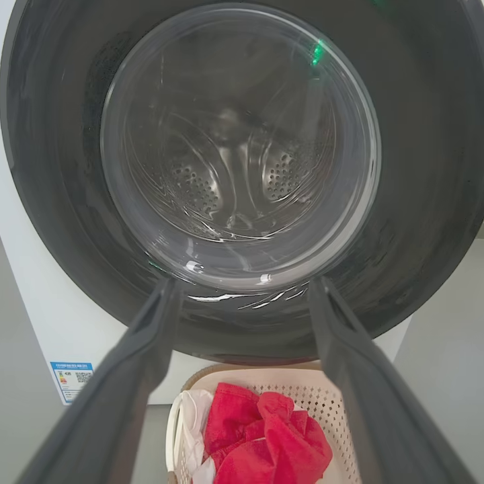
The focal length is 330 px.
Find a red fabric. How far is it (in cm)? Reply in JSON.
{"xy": [266, 442], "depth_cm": 43.3}
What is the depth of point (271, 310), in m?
0.457
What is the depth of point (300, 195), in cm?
45.5
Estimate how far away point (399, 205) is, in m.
0.383
